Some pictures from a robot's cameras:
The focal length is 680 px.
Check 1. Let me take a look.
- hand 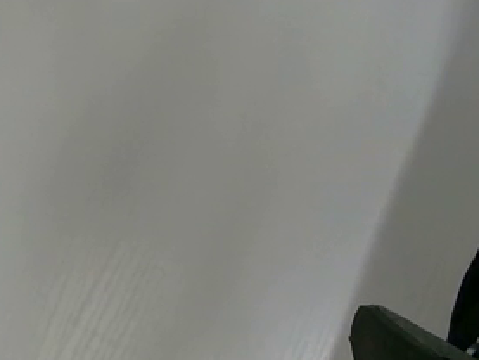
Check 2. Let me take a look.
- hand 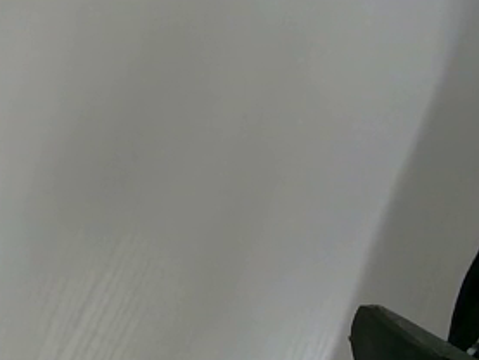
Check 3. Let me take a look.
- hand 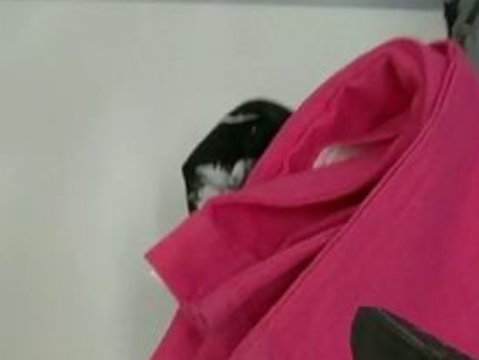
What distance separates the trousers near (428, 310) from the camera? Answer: 32.5 cm
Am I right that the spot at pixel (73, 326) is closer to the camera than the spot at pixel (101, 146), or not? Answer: yep
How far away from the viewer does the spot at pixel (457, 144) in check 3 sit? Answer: 33.7 cm
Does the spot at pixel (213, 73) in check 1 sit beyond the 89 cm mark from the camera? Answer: nope
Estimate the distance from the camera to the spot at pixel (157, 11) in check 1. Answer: 40.8 cm
